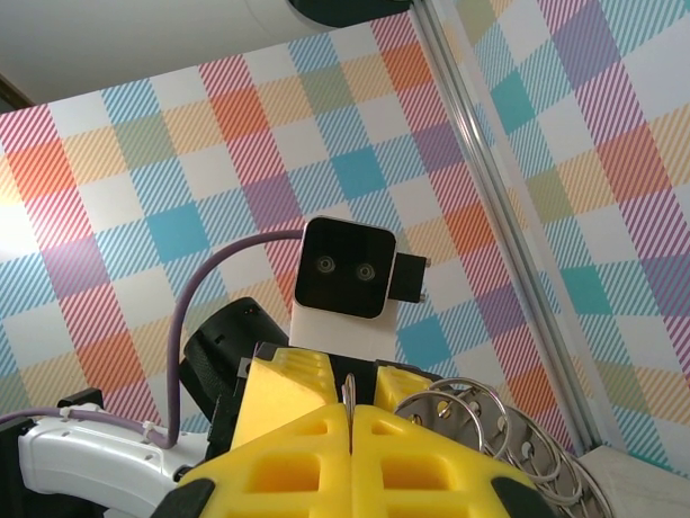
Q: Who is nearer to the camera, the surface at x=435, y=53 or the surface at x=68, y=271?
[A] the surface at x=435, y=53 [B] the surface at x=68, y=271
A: B
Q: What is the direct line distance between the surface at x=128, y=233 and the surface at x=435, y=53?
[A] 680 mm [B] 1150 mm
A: A
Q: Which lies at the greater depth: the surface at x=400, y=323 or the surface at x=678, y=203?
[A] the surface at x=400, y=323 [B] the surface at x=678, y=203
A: A
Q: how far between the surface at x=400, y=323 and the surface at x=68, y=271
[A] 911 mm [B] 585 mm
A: B
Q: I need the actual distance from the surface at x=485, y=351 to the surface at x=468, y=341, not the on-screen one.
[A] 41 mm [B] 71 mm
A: A
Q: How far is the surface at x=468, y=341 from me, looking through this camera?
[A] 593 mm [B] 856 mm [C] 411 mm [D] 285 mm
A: B
